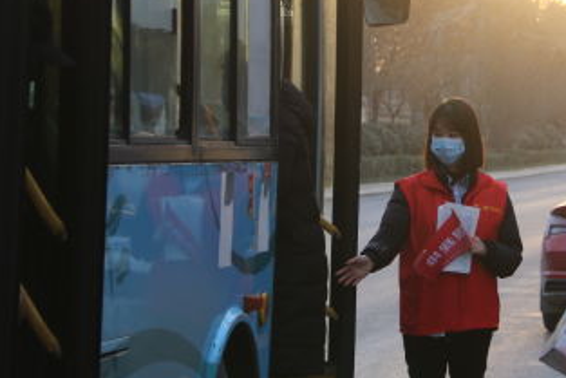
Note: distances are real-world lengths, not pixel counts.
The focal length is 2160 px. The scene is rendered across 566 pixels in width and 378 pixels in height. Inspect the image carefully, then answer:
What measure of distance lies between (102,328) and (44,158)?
48cm

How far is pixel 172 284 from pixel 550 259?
10333 mm

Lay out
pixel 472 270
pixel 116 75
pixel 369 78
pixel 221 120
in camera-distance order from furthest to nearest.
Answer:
pixel 369 78, pixel 472 270, pixel 221 120, pixel 116 75

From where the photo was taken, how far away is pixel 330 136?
10.3m

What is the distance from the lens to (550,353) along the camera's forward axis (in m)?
8.51

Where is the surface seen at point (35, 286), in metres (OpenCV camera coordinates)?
(-0.65, 0.26, 5.77)

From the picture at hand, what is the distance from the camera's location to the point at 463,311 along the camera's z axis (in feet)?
27.7

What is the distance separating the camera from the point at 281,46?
815 centimetres

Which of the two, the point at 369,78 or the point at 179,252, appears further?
the point at 369,78

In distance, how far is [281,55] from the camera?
8.12m

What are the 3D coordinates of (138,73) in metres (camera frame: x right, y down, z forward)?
(-0.41, -0.33, 6.20)

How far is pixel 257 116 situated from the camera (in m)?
7.71

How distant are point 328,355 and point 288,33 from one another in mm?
1321

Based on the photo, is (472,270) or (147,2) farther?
(472,270)

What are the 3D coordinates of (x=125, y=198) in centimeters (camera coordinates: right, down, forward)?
(-43, 2, 600)

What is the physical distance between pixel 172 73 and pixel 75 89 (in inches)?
39.1

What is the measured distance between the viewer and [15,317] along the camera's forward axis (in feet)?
17.1

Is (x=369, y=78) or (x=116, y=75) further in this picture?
(x=369, y=78)

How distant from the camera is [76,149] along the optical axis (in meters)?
5.55

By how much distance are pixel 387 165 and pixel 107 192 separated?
191 feet

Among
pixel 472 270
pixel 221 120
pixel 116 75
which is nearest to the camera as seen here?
pixel 116 75

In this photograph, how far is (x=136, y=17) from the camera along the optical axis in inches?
243

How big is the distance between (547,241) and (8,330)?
38.5 feet
